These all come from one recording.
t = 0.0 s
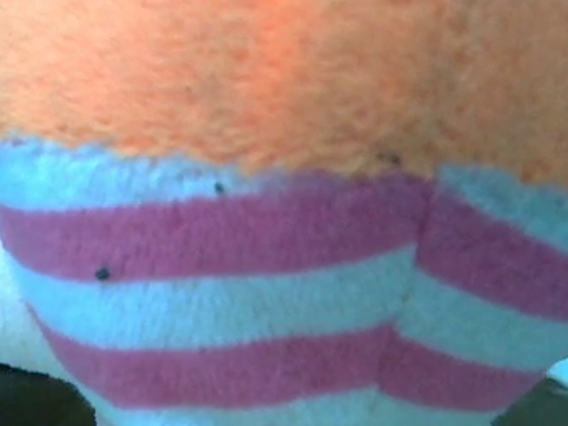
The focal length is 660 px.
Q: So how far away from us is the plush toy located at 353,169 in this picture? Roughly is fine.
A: 0.05 m.
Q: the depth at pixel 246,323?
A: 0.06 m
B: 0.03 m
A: A
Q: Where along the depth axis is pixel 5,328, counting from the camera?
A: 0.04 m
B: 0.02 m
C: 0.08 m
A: C
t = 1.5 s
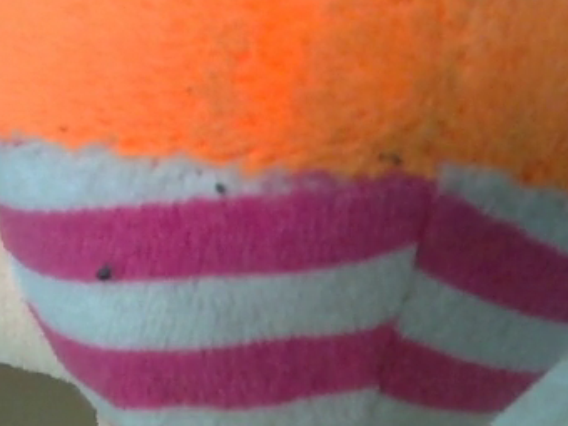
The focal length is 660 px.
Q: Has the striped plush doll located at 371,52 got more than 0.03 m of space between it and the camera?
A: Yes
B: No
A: A
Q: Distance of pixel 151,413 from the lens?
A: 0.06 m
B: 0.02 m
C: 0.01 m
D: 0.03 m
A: A
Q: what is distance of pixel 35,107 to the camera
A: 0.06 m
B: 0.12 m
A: A
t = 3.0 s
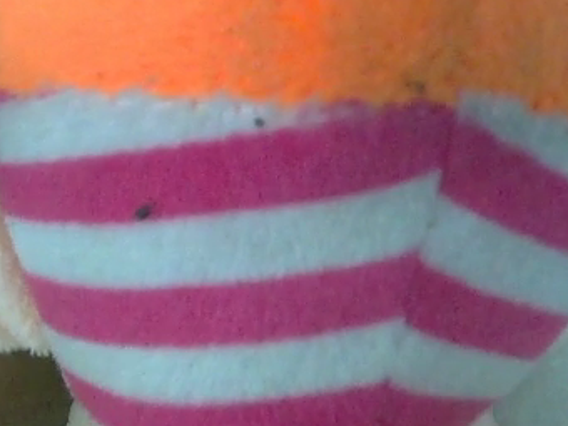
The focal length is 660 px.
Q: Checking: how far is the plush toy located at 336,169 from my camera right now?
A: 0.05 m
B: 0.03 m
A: A
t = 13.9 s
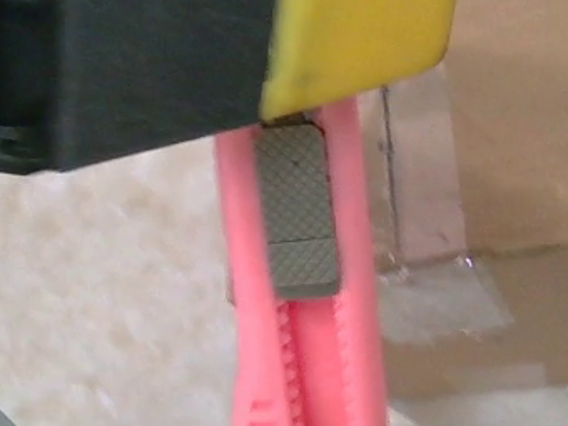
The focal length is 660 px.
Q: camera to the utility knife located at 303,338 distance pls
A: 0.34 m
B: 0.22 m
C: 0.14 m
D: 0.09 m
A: C
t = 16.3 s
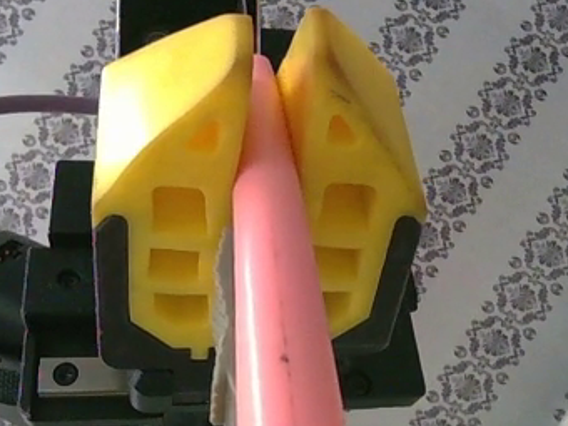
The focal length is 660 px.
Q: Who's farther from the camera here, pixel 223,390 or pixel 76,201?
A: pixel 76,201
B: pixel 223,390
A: A
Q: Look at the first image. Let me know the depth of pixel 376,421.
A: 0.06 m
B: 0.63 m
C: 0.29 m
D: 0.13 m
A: A
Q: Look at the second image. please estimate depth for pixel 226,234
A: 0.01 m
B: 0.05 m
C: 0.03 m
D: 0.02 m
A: B
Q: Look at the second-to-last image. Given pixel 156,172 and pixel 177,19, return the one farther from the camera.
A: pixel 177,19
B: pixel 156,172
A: B
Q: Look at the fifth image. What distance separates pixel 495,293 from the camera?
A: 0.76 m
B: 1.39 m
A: A
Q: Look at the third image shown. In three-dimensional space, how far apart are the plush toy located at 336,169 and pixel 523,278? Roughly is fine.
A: 0.02 m.
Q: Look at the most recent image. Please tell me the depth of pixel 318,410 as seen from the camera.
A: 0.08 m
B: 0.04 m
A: A
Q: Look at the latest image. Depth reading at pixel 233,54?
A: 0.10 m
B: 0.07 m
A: A
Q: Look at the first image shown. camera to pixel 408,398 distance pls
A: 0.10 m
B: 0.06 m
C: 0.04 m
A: B
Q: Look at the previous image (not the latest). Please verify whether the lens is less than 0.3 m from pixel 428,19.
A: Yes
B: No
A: A
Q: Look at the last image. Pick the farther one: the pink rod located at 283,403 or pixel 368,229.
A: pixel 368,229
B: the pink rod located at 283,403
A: A
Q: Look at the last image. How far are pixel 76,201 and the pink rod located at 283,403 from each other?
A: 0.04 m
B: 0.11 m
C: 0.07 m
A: B
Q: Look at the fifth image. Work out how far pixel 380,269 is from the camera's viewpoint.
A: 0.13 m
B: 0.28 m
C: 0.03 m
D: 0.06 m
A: A
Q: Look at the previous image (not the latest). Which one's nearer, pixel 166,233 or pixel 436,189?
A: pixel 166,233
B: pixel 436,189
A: B
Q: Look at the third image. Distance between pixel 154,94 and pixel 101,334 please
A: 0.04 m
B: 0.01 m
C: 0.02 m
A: C
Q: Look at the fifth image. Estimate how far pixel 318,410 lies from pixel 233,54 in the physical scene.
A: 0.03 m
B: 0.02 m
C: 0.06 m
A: C
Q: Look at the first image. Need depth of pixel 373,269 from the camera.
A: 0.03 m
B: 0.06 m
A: B
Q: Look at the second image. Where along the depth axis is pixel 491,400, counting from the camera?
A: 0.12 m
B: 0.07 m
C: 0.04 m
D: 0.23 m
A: B
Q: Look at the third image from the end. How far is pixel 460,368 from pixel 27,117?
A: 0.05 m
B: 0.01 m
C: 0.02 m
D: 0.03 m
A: A
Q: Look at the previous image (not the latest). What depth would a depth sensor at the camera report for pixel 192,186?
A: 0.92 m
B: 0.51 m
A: B
